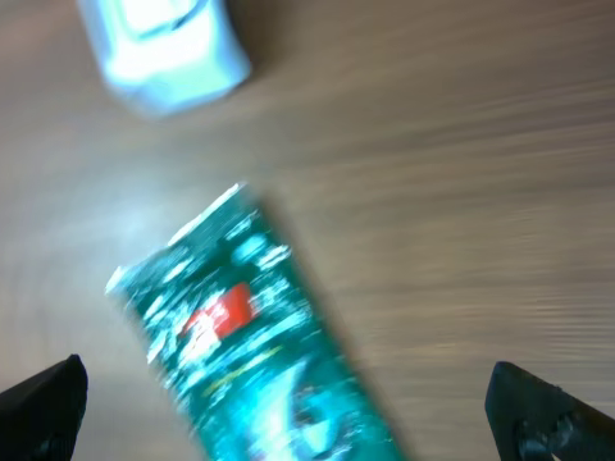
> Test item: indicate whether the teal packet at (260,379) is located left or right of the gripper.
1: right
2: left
2: left
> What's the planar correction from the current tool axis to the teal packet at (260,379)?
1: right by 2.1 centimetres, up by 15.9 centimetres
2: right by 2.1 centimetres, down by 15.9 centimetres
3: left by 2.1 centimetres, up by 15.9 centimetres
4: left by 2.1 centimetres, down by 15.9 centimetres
4: left by 2.1 centimetres, down by 15.9 centimetres
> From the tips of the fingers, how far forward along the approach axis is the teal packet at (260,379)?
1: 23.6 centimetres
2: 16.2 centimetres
2: 16.2 centimetres
